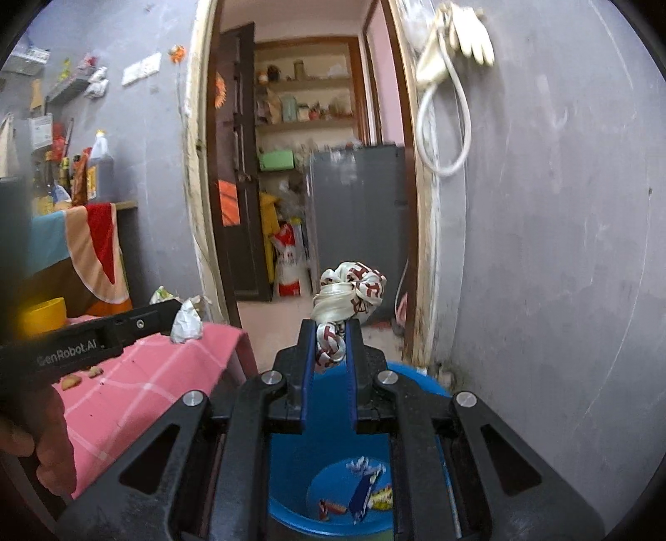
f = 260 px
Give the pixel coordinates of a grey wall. (541, 250)
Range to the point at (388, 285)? 1.179m
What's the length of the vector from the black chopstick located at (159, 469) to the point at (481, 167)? I don't see the black chopstick anywhere in the frame.
